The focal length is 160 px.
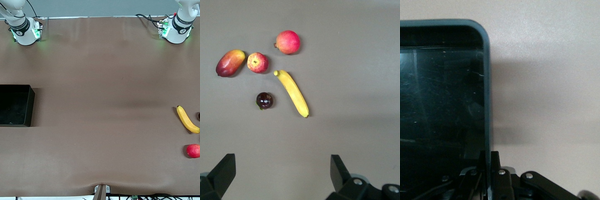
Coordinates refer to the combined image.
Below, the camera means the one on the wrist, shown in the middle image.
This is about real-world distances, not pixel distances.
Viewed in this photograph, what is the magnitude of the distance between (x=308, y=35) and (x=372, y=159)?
0.51 metres

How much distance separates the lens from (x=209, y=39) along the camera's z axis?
592 millimetres

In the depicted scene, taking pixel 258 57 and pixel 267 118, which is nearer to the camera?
pixel 258 57

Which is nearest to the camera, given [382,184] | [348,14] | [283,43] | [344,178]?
[344,178]

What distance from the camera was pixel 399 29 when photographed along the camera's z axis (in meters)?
0.55

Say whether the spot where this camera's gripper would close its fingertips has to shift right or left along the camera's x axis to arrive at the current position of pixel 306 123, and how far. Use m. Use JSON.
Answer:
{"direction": "right", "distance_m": 0.041}

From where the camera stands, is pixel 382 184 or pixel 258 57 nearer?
pixel 258 57

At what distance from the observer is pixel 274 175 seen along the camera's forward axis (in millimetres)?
636

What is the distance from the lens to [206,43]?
59.5 cm

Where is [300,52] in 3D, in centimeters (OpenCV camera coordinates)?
(0.0, -16.8, 58.0)

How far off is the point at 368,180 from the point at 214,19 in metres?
0.84

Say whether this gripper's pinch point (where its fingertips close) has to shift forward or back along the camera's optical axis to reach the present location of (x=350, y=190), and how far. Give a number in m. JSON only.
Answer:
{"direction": "back", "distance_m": 0.067}

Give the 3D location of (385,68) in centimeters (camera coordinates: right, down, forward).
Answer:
(29.4, -10.7, 56.9)

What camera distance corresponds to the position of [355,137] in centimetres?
60.0

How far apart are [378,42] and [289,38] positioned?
12.11 inches

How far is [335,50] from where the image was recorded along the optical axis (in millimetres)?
572

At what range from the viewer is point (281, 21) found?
57.1 centimetres

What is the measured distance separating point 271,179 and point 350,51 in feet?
1.88

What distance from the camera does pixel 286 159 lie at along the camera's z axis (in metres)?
0.62

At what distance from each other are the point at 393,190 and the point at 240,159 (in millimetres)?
644

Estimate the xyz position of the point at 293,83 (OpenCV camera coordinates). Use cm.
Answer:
(-2.3, -5.6, 55.1)

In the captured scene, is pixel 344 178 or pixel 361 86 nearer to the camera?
pixel 344 178

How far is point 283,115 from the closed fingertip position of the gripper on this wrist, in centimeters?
44.7

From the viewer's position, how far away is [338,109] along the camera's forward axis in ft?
1.95

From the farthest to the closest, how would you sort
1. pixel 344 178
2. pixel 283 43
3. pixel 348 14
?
pixel 348 14 → pixel 283 43 → pixel 344 178

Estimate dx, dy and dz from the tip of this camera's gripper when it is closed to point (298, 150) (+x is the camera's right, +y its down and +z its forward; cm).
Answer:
(1.3, 12.9, 45.5)

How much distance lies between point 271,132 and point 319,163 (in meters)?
0.22
